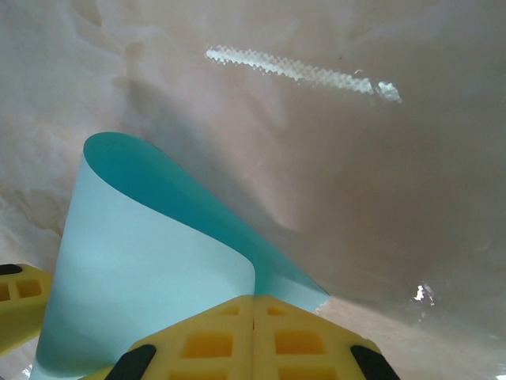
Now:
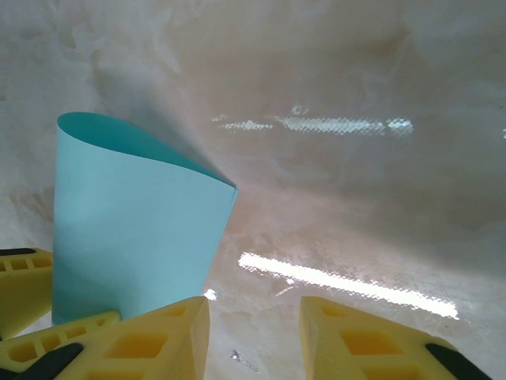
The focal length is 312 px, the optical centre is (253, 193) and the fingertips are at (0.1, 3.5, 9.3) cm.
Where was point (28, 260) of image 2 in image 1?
[10, 284]
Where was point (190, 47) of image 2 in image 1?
[315, 97]
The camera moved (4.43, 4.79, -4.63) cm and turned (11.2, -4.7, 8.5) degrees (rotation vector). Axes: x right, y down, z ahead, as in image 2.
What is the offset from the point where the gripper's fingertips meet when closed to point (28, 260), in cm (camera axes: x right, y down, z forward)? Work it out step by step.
Same point in image 1: (10, 284)
Lens distortion: small
Without the rotation = (10, 284) rotated by (-11.2, 4.7, -8.5) degrees = (50, 383)
Parallax in y = 383 - 260 = 123 px
Pixels from centre = 383 - 193 = 190 px
Depth = (focal length × move down - pixels from centre × move ahead) / parallax = (312 × 4.79 - 190 × (-4.63)) / 123 = (1494.48 - (-879.7)) / 123 = 2374.18 / 123 = 19.3 cm
Right of the camera ≈ -14.1 cm
Down from the camera ≈ 4.2 cm
Offset = (right, down, depth) - fingertips = (-14.1, 4.2, 19.3) - (0.1, 3.5, 9.3) = (-14.2, 0.7, 10.0) cm
Between the fingers? no
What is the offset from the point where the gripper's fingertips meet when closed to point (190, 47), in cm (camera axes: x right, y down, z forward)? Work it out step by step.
Same point in image 1: (315, 97)
Lens distortion: small
Without the rotation = (315, 97) rotated by (-11.2, 4.7, -8.5) degrees = (329, 150)
Parallax in x = 329 - 190 = 139 px
Pixels from centre = 329 - 253 = 76 px
Depth = (focal length × move right - pixels from centre × move ahead) / parallax = (312 × 4.43 - 76 × (-4.63)) / 139 = (1382.16 - (-351.88)) / 139 = 1734.04 / 139 = 12.5 cm
Right of the camera = (x - centre x) × depth / focal length = (190 - 253) × 12.5 / 312 = -2.5 cm
Down from the camera = (y - centre y) × depth / focal length = (47 - 193) × 12.5 / 312 = -5.8 cm
Offset = (right, down, depth) - fingertips = (-2.5, -5.8, 12.5) - (0.1, 3.5, 9.3) = (-2.6, -9.3, 3.2) cm
Between the fingers? no
